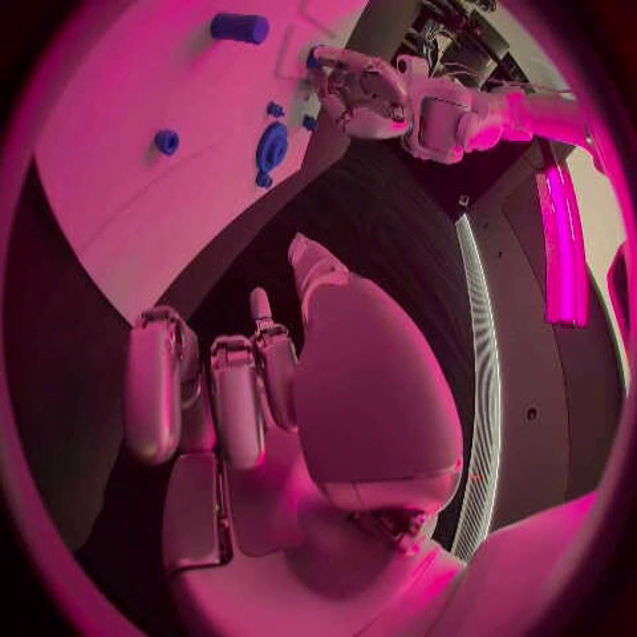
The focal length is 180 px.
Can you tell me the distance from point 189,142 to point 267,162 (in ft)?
0.43

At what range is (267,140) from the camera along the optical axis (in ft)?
0.59

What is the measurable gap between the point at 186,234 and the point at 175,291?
0.248ft

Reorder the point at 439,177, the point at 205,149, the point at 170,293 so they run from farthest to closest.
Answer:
the point at 439,177 > the point at 170,293 > the point at 205,149

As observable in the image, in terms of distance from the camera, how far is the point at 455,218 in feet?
6.51

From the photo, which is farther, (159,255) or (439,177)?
(439,177)

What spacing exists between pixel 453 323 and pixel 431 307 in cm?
26.4

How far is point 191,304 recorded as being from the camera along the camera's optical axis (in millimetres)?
258

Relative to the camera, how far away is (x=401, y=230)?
124.9cm

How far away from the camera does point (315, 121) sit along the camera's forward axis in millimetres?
237

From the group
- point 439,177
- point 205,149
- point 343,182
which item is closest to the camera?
point 205,149

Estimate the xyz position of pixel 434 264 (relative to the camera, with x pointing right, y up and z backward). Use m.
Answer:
(1.012, 0.359, -1.275)

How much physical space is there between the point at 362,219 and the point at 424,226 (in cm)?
81.6

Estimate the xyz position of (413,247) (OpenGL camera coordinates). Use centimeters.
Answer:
(77.7, 44.3, -123.0)

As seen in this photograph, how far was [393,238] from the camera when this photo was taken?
1.17 m

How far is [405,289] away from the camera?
1.03 metres

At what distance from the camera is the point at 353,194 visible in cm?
119.4

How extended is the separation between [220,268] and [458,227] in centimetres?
288.9

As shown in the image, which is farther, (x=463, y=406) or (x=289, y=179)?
(x=463, y=406)

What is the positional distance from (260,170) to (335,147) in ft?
1.41

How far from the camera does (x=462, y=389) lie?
3.129 ft

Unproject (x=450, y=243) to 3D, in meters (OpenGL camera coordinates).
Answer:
(1.530, 0.670, -1.590)
